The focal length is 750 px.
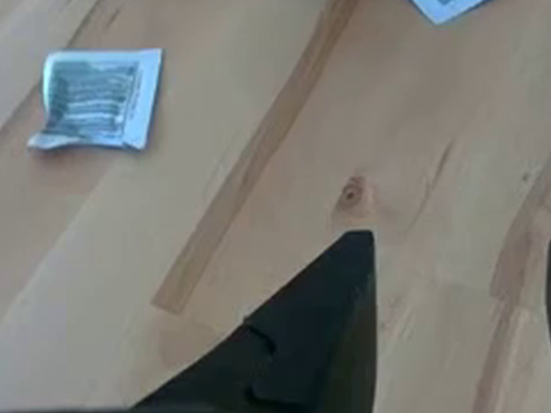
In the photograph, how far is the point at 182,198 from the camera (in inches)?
11.60

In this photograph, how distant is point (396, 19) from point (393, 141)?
0.07 metres

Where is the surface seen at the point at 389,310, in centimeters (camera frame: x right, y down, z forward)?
(4.0, 3.6, 26.1)

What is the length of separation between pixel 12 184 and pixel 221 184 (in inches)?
3.14

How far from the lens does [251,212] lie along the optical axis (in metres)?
0.29

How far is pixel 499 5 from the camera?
330mm

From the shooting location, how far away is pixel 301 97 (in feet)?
1.03

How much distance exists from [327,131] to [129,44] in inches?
3.94

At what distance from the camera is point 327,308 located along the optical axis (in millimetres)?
81

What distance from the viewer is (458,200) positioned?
0.28 meters

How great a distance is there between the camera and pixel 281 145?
302mm

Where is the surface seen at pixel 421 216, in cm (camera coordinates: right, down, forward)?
(5.6, 0.4, 27.9)

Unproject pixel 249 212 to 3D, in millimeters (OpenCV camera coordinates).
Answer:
(-9, 2, 288)

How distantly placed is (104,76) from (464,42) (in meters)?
0.16

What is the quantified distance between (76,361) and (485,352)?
13.6 centimetres

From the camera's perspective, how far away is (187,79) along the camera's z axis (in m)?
0.32

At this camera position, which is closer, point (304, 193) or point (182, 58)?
point (304, 193)

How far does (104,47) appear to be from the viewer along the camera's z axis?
338 millimetres

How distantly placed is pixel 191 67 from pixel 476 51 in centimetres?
12.5

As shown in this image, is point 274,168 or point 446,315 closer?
point 446,315

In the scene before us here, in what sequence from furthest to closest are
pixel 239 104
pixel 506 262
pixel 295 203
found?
pixel 239 104 → pixel 295 203 → pixel 506 262

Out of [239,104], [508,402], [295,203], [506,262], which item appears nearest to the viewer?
[508,402]

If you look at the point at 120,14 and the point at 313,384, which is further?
the point at 120,14
